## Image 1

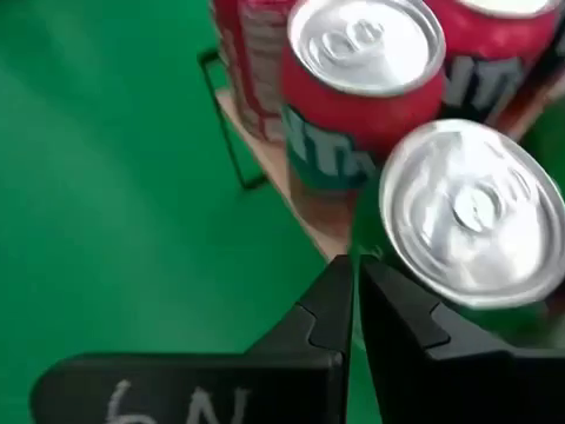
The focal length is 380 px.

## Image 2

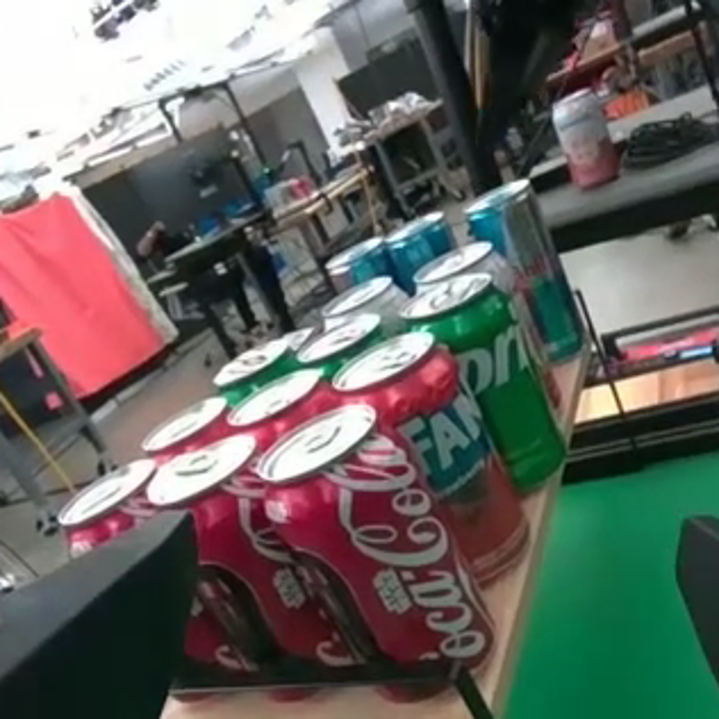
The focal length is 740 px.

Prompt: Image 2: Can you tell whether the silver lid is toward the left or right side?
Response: left

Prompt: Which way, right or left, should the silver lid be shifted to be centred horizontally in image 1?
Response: left

